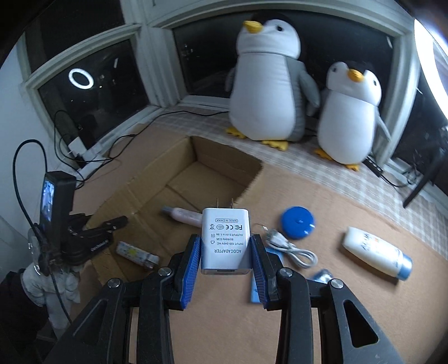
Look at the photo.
true width of the smooth white plastic adapter at pixel (225,240): 1.2 in
range to the smooth white plastic adapter at pixel (225,240): 4.5 in
